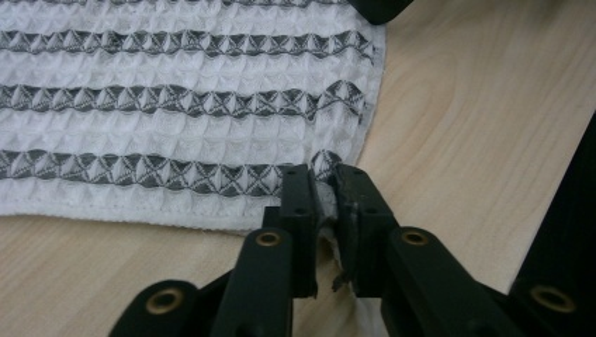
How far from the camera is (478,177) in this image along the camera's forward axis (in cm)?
11.2

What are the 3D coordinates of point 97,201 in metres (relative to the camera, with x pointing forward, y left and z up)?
(0.112, 0.073, -0.012)

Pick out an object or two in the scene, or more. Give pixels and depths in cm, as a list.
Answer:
- towel (175,106): 12.8 cm

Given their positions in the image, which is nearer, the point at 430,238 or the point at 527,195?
the point at 430,238

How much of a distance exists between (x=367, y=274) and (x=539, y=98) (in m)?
0.115

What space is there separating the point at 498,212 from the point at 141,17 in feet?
0.599

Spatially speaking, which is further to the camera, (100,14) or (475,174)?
(100,14)

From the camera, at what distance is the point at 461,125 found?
12.2 centimetres

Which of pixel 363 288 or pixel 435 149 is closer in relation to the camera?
pixel 363 288

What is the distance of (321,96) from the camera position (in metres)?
0.125

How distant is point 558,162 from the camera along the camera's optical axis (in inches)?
4.48

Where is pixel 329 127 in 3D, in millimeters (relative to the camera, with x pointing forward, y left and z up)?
(107, -12, 14)

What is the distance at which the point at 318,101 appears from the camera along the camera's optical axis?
12.4 centimetres

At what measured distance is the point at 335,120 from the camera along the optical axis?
4.26 inches

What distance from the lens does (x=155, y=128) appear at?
0.123m

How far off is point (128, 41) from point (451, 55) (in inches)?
6.04

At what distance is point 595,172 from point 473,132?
43mm

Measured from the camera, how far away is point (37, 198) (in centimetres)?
11.4
